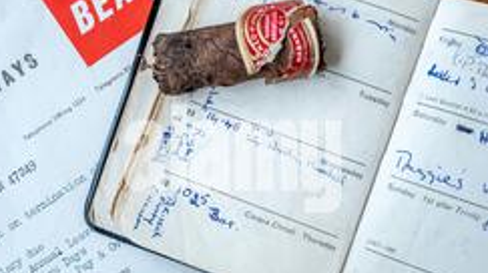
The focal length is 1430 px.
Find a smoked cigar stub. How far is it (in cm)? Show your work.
Position in the image: (241, 49)
Edge pixels: (153, 69), (320, 33)
Span in the image = sqrt((320 - 153)^2 + (69 - 33)^2) = 171 px
Physical span ≈ 4.8 cm
Depth = focal length * physical span / span in the image = 1430 * 4.8 / 171 = 40.1 cm
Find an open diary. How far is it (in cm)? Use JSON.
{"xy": [384, 159], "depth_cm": 41.3}
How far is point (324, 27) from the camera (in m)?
0.414
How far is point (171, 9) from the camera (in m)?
0.418
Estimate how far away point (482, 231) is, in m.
0.410
